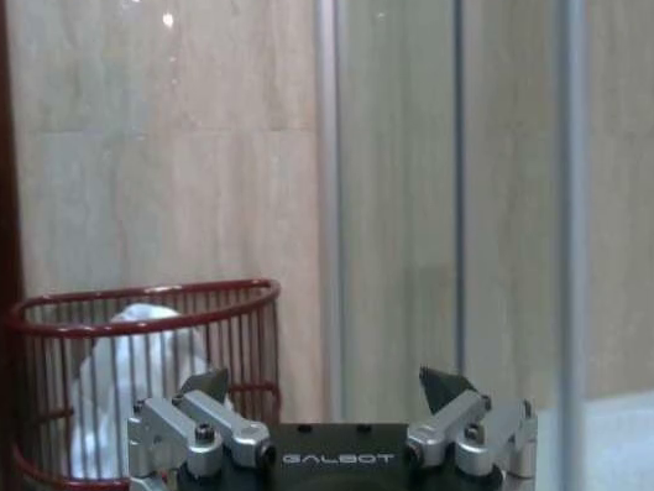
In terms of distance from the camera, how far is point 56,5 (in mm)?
620

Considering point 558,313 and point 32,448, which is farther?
point 32,448

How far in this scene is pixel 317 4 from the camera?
0.714 m

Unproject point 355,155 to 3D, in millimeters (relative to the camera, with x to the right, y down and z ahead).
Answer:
(48, -118, 704)

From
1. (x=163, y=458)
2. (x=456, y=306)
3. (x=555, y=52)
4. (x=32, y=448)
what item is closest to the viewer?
(x=163, y=458)

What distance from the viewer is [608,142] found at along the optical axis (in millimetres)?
880

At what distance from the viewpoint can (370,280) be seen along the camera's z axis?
2.387 ft

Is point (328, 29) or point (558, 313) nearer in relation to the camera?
point (558, 313)

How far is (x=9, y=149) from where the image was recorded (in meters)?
0.595

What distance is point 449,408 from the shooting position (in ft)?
0.515

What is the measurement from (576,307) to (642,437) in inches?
26.43

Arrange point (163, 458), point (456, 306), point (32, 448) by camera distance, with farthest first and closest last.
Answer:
point (32, 448) > point (456, 306) > point (163, 458)

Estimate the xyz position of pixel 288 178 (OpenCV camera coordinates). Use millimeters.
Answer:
(-70, -91, 727)

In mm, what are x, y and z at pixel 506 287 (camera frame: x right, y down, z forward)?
(156, 27, 360)

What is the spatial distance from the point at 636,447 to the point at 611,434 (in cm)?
4.3

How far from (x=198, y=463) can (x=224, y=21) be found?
0.674m

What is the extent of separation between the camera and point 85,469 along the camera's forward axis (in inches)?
18.83

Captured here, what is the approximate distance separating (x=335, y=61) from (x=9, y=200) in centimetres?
55.2

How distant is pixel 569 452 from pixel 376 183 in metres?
0.444

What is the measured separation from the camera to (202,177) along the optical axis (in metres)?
0.688

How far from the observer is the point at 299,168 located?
28.80 inches

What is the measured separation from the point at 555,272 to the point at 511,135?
0.309ft

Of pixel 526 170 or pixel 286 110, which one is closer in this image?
pixel 526 170
